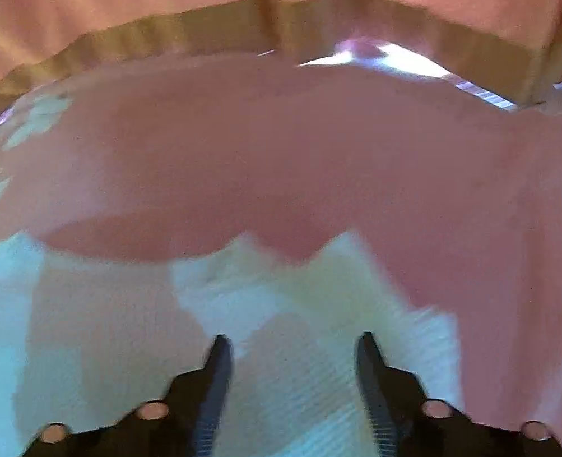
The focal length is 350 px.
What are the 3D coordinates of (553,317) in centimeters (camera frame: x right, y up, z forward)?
(15.9, -4.8, 15.0)

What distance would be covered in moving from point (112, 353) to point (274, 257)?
106mm

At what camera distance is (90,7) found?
28.0 centimetres

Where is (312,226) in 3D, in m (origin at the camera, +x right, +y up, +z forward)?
(0.019, 0.001, 0.203)

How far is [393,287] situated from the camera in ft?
0.572

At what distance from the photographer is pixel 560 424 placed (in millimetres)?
115

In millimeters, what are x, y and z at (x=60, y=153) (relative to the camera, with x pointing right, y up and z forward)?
(-218, 78, 286)

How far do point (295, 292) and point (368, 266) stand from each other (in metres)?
0.042

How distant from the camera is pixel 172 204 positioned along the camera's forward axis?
8.91 inches

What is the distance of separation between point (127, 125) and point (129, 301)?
18.7 centimetres

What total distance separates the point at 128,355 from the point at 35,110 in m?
0.386

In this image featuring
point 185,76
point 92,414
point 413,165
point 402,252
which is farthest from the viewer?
point 185,76

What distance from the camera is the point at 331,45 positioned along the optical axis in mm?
317

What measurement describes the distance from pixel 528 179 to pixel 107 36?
446 mm

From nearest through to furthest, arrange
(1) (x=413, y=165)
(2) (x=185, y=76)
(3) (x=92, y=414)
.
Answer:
(3) (x=92, y=414) < (1) (x=413, y=165) < (2) (x=185, y=76)

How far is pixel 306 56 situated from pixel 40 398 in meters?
0.368

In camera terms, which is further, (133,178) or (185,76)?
(185,76)

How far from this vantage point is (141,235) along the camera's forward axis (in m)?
0.214

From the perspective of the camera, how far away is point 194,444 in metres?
0.068

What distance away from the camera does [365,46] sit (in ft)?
1.066

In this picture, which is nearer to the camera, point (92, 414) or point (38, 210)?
point (92, 414)

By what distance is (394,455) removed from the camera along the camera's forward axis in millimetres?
67
